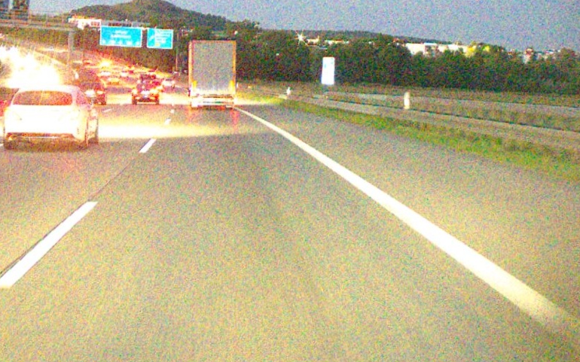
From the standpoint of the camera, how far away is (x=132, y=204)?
15224 millimetres

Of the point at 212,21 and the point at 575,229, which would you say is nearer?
the point at 575,229

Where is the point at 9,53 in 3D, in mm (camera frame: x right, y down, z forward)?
(-5793, -2510, 24824)

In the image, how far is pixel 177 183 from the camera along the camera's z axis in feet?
61.2

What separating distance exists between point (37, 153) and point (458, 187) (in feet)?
35.1

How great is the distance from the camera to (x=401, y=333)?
7.65m

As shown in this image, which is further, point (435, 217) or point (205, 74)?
point (205, 74)

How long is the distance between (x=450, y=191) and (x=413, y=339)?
34.4 ft

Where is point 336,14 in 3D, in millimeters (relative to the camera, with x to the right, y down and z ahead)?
(2802, -9606, 73241)

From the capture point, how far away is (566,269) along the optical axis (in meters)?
10.4

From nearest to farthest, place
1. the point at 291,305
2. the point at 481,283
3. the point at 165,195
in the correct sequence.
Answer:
the point at 291,305 < the point at 481,283 < the point at 165,195

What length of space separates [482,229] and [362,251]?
237 cm

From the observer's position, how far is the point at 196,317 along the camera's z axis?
803cm

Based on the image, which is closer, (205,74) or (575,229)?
(575,229)

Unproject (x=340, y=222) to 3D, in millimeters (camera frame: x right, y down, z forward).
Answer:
(565, 435, 13638)

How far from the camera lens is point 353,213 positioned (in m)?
14.7

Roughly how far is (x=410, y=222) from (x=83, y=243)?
3.87m

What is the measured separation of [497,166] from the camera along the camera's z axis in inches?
908

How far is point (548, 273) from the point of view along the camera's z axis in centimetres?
1016

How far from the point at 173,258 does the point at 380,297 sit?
8.03ft

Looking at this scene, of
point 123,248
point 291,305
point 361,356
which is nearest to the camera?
point 361,356

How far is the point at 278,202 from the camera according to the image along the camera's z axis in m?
15.9

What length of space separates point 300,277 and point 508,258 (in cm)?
219
